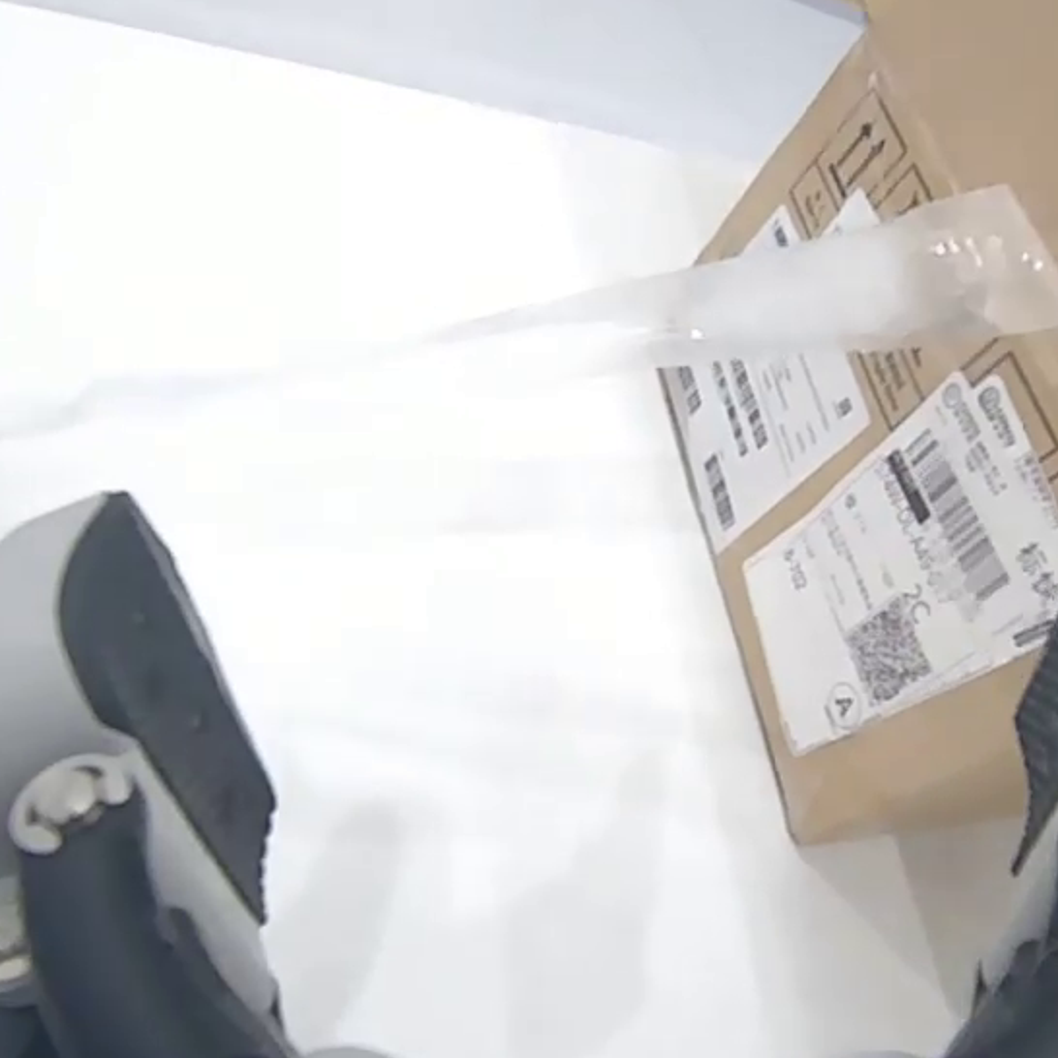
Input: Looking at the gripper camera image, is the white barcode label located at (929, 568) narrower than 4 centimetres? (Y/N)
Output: N.
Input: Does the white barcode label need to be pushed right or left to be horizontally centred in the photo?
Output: left
